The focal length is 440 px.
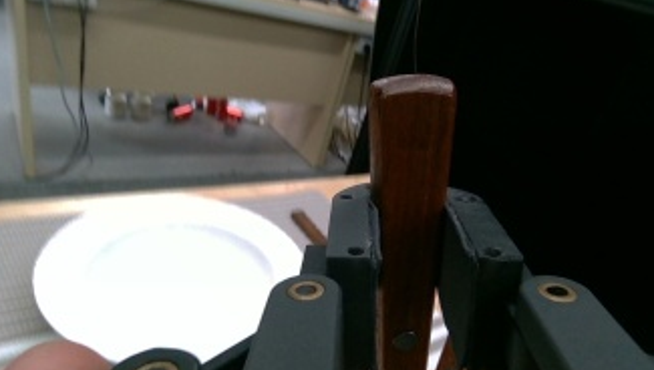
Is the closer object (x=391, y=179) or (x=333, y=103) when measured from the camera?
(x=391, y=179)

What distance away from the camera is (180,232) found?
434 millimetres

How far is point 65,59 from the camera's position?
1.468 metres

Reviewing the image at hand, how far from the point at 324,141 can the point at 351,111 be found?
0.206m

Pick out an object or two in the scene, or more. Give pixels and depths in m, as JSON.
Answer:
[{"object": "wooden-handled utensil", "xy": [409, 208], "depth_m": 0.093}]

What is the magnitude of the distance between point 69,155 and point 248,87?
0.733 metres

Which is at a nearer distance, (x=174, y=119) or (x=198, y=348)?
(x=198, y=348)

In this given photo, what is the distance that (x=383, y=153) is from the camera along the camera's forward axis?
0.090 m

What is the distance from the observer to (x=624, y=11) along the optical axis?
0.996 meters

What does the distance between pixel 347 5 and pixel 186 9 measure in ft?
2.581

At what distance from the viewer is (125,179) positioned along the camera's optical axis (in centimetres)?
172.0

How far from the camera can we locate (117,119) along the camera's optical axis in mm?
2146

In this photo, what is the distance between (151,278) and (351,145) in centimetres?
202.2

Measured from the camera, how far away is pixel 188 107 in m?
2.394

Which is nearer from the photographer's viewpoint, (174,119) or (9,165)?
(9,165)

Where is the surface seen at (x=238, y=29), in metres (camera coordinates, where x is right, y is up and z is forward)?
(-0.322, 0.576, 1.668)

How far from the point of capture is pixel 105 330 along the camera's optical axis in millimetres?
311

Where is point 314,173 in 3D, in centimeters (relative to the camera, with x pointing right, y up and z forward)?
(-5.3, 5.3, 215.3)
